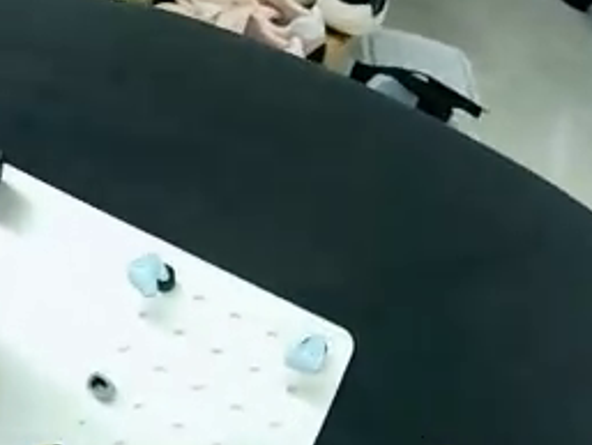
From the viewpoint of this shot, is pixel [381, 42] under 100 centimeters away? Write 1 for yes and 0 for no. 0
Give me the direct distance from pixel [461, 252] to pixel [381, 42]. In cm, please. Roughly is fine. 139 centimeters.
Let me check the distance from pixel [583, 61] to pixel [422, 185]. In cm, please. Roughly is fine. 222 centimeters.
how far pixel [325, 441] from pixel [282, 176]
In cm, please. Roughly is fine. 15 centimeters.
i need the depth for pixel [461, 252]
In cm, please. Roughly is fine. 29 centimeters.
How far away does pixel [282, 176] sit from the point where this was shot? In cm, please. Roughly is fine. 29 centimeters.
